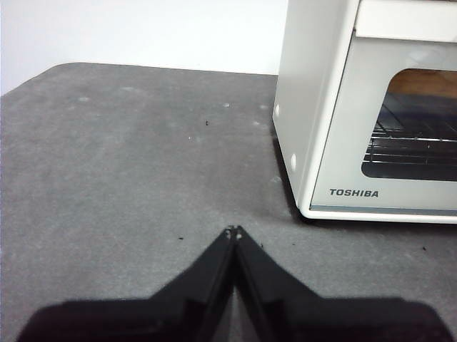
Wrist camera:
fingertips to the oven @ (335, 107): 7.0 centimeters to the right, 3.4 centimeters up and 12.2 centimeters forward
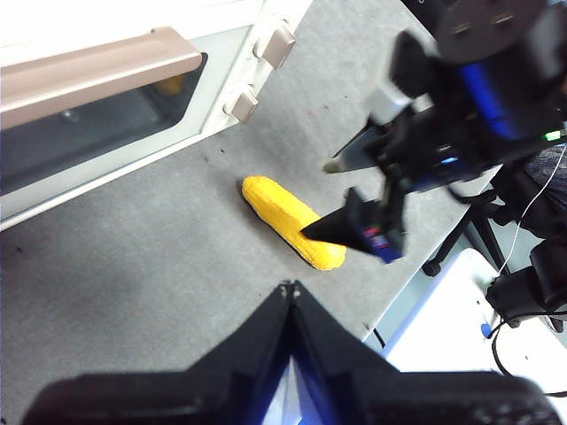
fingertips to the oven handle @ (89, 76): 9.3 centimeters to the left, 6.5 centimeters up and 9.0 centimeters forward
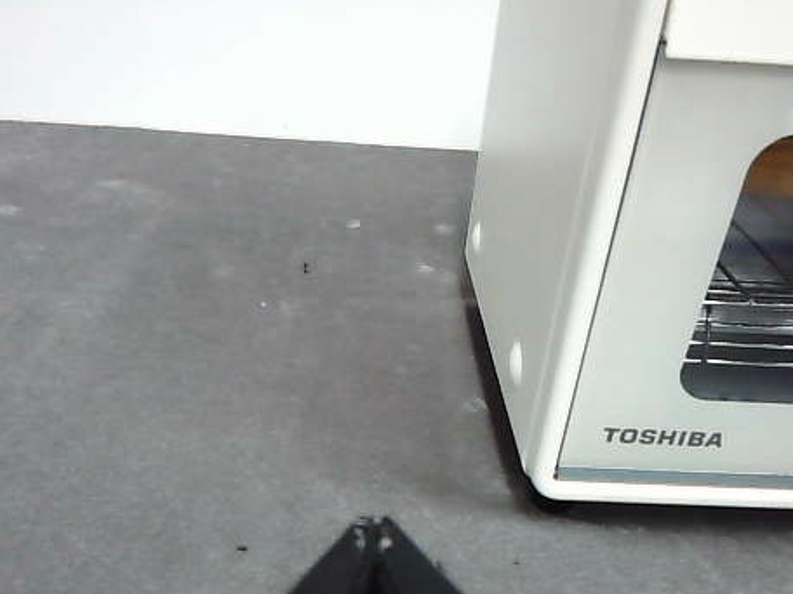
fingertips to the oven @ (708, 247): 9.6 centimeters to the right, 2.8 centimeters up and 12.4 centimeters forward
